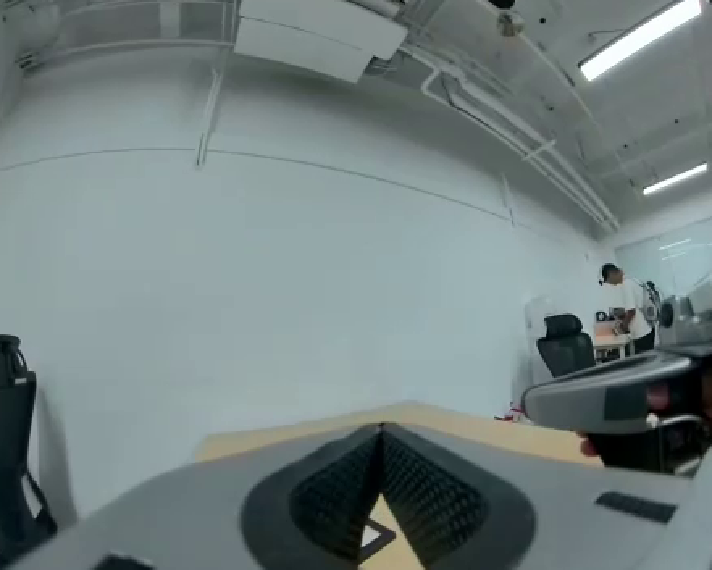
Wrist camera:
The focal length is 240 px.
Estimate the real-world distance between the point at (320, 264) and the point at (272, 309). -> 0.32m.
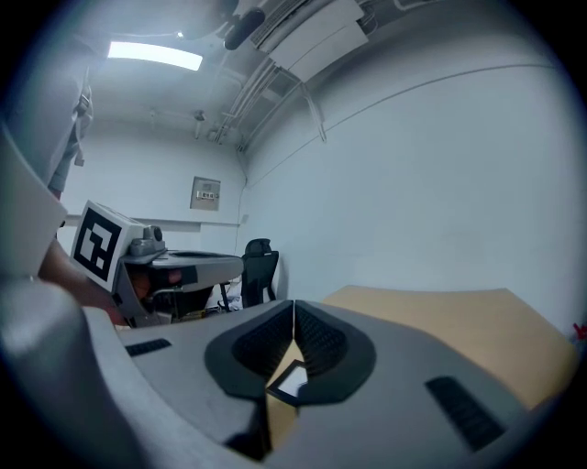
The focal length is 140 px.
Estimate the real-world distance between the point at (340, 132) and the point at (408, 179). -> 0.69m.
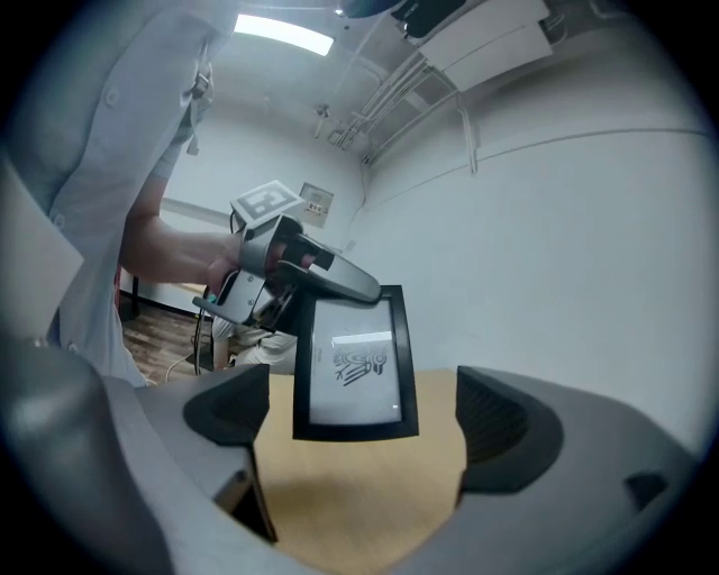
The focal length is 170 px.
Estimate the real-world distance between the point at (507, 340) and the point at (275, 184). -> 0.93m.
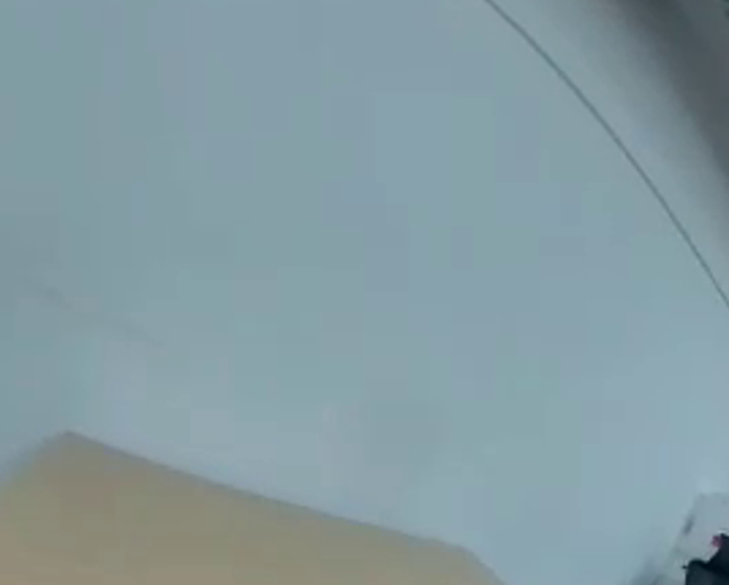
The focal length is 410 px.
Estimate the real-world distance between the point at (477, 145) and the point at (567, 371). -> 0.65m.
